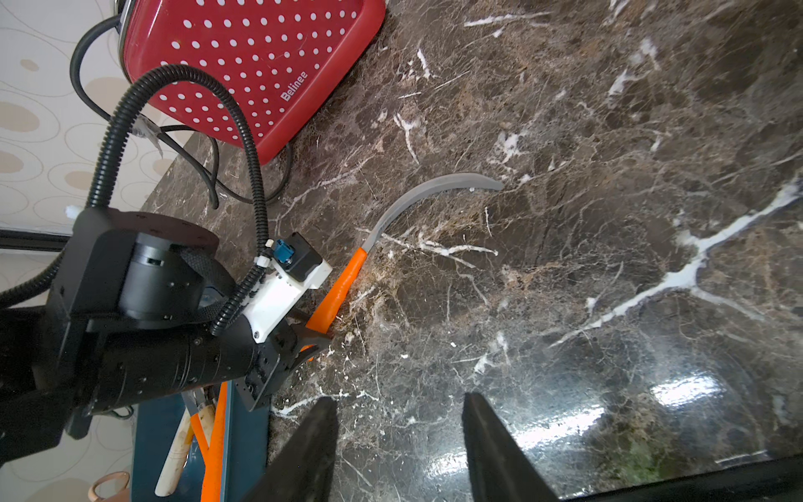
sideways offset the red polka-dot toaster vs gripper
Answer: left: 13.7 centimetres
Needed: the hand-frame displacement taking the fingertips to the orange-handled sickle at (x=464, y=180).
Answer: right: 6.2 centimetres / up: 1.9 centimetres / forward: 22.2 centimetres
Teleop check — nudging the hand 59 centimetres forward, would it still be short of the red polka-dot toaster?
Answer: no
